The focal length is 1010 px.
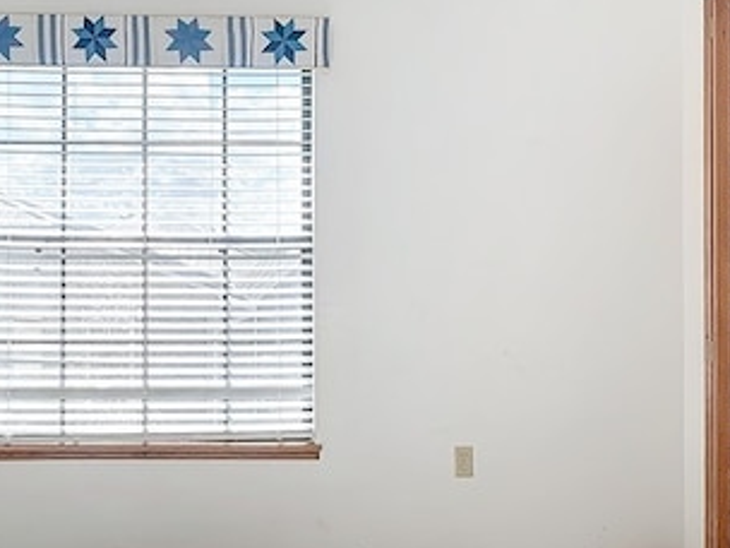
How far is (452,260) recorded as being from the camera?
12.0ft

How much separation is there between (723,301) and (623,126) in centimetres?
94

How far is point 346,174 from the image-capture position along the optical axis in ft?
11.8

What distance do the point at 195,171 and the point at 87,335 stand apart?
2.26 feet

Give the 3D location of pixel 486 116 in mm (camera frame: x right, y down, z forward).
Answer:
(420, -560, 3658)

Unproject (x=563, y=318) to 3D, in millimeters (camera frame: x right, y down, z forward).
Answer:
(689, 155, 3720)

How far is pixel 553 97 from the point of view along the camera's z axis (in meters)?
3.70

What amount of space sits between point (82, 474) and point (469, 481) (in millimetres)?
1363

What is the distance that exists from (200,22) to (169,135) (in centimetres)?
41

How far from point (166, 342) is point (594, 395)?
1.53 metres

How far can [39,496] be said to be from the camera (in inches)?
134

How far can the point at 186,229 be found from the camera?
137 inches

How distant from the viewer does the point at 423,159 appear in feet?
11.9

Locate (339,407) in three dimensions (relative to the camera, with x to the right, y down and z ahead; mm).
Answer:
(-96, 469, 3592)

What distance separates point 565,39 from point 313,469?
1767 mm

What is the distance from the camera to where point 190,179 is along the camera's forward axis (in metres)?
3.49

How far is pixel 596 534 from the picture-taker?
148 inches

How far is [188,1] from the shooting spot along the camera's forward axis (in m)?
3.47
